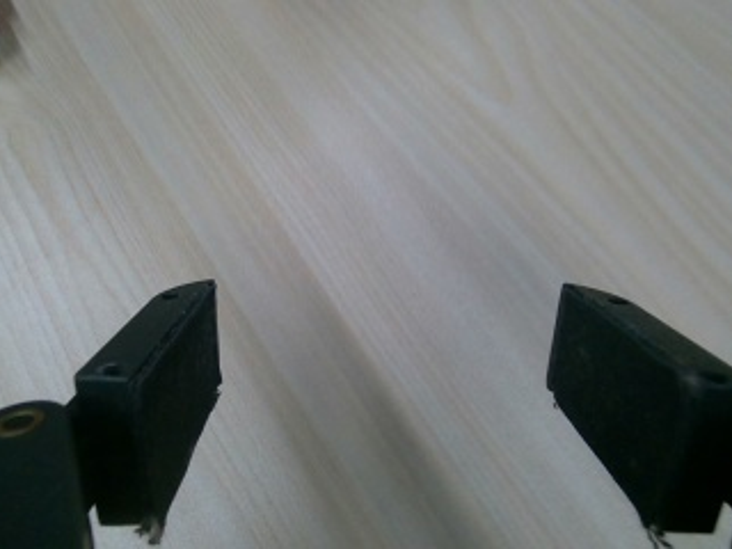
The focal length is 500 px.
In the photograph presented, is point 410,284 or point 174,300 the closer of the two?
point 174,300

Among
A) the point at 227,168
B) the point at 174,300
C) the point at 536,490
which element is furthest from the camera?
the point at 227,168

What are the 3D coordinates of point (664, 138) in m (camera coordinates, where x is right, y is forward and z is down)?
(0.117, 0.202, -0.054)

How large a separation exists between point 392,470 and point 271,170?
112 mm

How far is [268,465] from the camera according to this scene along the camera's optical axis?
0.154m

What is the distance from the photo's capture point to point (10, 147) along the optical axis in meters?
0.175

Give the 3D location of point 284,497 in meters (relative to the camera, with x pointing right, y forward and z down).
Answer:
(-0.025, 0.151, 0.069)

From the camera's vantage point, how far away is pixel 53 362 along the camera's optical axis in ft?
0.511

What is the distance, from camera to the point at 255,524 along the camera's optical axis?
0.487ft

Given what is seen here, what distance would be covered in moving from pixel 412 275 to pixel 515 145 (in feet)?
0.222

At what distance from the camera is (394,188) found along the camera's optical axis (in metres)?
0.184

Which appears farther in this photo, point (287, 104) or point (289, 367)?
point (287, 104)

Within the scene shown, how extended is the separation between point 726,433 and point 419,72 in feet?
0.553

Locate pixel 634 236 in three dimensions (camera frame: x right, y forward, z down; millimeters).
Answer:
(98, 188, -14)

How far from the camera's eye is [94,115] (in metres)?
0.182

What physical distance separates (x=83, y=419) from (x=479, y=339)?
131 mm

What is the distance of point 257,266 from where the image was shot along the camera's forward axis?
0.562ft

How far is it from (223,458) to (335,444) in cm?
3.5

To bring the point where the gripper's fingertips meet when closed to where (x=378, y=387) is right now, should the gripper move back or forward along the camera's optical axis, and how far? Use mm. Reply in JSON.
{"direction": "forward", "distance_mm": 51}

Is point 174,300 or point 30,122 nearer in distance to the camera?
point 174,300

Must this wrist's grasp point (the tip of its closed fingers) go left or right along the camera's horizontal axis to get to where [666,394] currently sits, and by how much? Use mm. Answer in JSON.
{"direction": "right", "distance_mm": 40}

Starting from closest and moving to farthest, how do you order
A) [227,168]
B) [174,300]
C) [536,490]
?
[174,300]
[536,490]
[227,168]

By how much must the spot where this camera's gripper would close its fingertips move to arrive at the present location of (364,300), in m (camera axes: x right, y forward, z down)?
(-0.002, 0.059, 0.000)

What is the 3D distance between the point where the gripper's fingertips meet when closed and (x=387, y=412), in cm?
6.1

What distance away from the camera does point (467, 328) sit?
0.565ft

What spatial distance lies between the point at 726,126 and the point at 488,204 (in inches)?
4.17

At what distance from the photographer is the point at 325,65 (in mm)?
197
